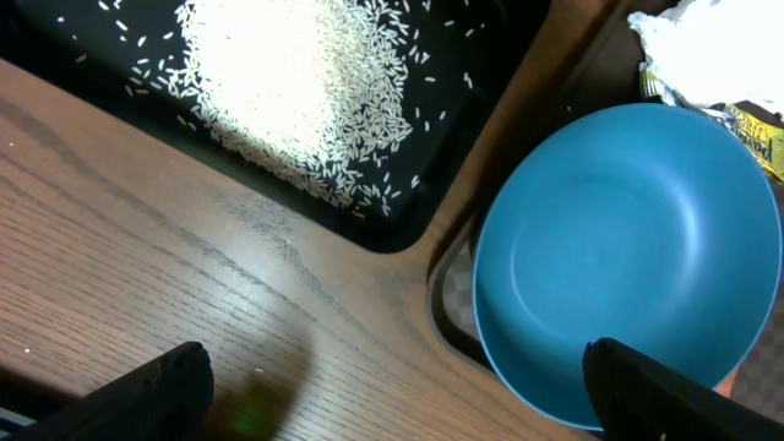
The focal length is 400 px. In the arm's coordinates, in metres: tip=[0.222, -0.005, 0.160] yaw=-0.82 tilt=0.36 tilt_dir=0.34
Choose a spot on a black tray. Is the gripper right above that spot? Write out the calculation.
Black tray: at (39, 47)
Spot straight below the gripper: (358, 251)
Offset right in the picture ≈ -0.174 m
Offset up in the picture ≈ 0.112 m
Picture right, in the arm's axes = (cos(yaw), sin(yaw)) = (cos(-0.82), sin(-0.82)) = (0.682, -0.731)
Picture up, in the arm's axes = (-sin(yaw), cos(yaw)) = (0.731, 0.682)
Move = offset right · picture right + offset up · picture up = -0.174 · (0.682, -0.731) + 0.112 · (0.731, 0.682) = (-0.037, 0.204) m
New position = tip + move = (0.222, -0.005) + (-0.037, 0.204) = (0.185, 0.199) m
Length of the move = √((-0.037)² + 0.204²) = 0.207 m
Lined up (within 0.02 m)? 0.207 ≥ 0.02, so no
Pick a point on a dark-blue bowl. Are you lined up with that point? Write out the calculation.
Dark-blue bowl: at (630, 249)
Spot straight below the gripper: (358, 251)
Offset right in the picture ≈ 0.196 m
Offset up in the picture ≈ -0.009 m
Picture right, in the arm's axes = (cos(yaw), sin(yaw)) = (cos(-0.82), sin(-0.82)) = (0.682, -0.731)
Picture up, in the arm's axes = (-sin(yaw), cos(yaw)) = (0.731, 0.682)
Move = offset right · picture right + offset up · picture up = 0.196 · (0.682, -0.731) + (-0.009) · (0.731, 0.682) = (0.127, -0.149) m
New position = tip + move = (0.222, -0.005) + (0.127, -0.149) = (0.349, -0.154) m
Length of the move = √(0.127² + (-0.149)²) = 0.196 m
Lined up (within 0.02 m)? 0.196 ≥ 0.02, so no
